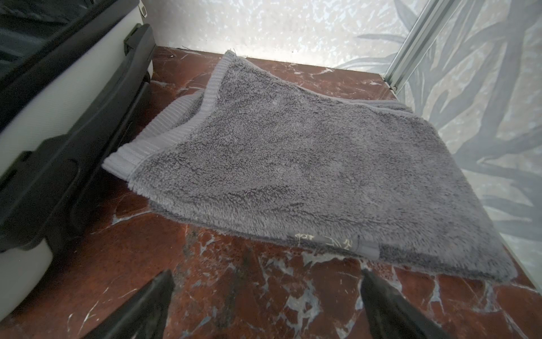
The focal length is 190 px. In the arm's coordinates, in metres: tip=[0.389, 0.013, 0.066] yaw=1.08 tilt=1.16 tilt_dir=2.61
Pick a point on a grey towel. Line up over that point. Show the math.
Grey towel: pixel (262, 159)
Where the gripper would land: (253, 299)
Gap right in the picture: about 0.003 m
Gap up in the picture: about 0.098 m
Picture right, in the arm's axes = (cos(yaw), sin(yaw)) = (cos(1.08), sin(1.08)) = (0.471, 0.882)
Picture up, in the arm's axes = (-sin(yaw), cos(yaw)) = (-0.882, 0.471)
Move = gap right * picture right + gap up * picture up = 0.003 * (0.471, 0.882) + 0.098 * (-0.882, 0.471) = (-0.085, 0.049) m
New position = tip + move = (0.389, 0.013) + (-0.085, 0.049) = (0.304, 0.062) m
Distance to move = sqrt((-0.085)^2 + 0.049^2) = 0.098 m
Lined up to begin with (within 0.02 m)? 0.098 >= 0.02, so no
